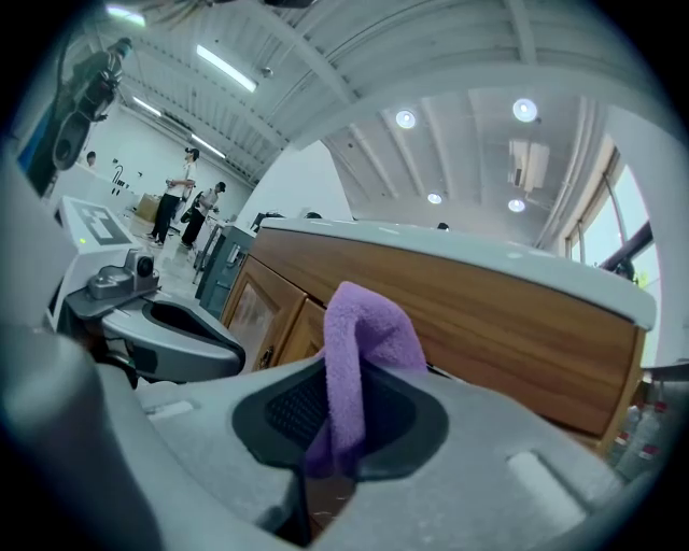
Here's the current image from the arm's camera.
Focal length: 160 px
[INFO] the point at [335, 198] vs the cloth at pixel [355, 356] farther: The point at [335, 198]
[INFO] excess range of the point at [383, 164] relative to the point at [312, 277]: 4.99 metres
[INFO] the point at [289, 325] z-depth: 0.18 metres
[INFO] farther from viewpoint the point at [262, 133] vs the point at [296, 252]: The point at [262, 133]
[INFO] the point at [452, 186] depth from viewpoint: 4.79 metres
